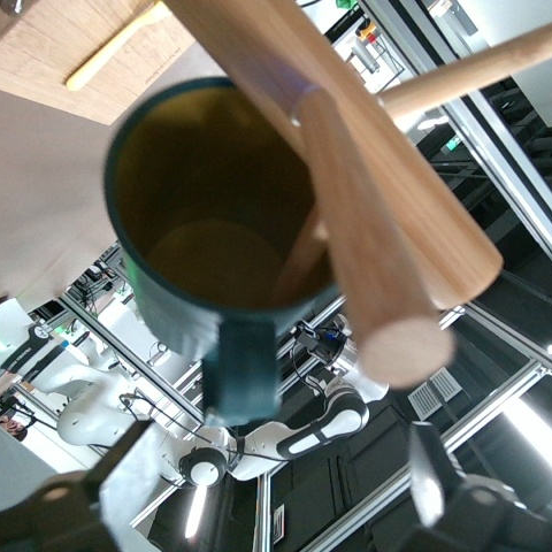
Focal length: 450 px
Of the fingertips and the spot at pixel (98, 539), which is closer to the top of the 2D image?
the fingertips

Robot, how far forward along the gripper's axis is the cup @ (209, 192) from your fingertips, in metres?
0.015 metres

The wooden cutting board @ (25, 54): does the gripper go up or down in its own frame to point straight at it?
up

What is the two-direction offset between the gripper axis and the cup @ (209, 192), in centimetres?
left: 3.0 centimetres, up: 9.5 centimetres

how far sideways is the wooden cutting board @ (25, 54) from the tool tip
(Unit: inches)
left: 9.3 inches

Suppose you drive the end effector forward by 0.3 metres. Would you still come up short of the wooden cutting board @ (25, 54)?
no

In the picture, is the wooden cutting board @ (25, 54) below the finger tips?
no

